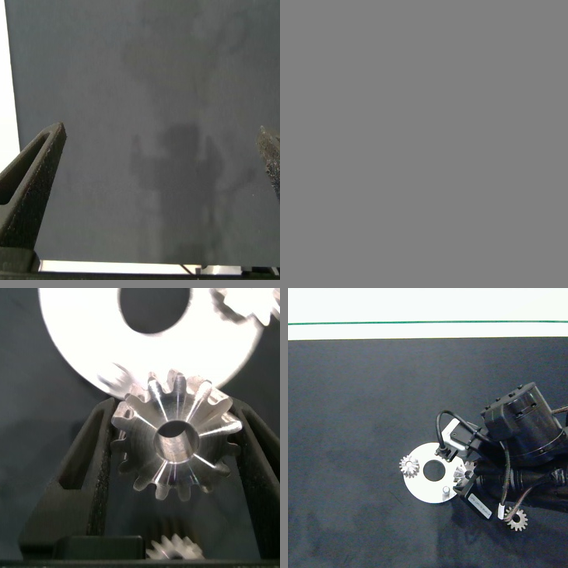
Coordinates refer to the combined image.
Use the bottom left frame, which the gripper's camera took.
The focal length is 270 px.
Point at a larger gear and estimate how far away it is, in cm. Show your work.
Pixel: (171, 547)
Opposite edges: (152, 547), (199, 547)
Span in pixels = 199 - 152 = 47 px
Physical span ≈ 3.3 cm
Depth = focal length · physical span / span in pixels = 270 · 3.3 / 47 = 19.0 cm
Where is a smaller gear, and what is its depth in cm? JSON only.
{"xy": [177, 442], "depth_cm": 11.1}
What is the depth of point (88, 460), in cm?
8.9
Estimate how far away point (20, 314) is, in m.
0.175
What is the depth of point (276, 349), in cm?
17.9
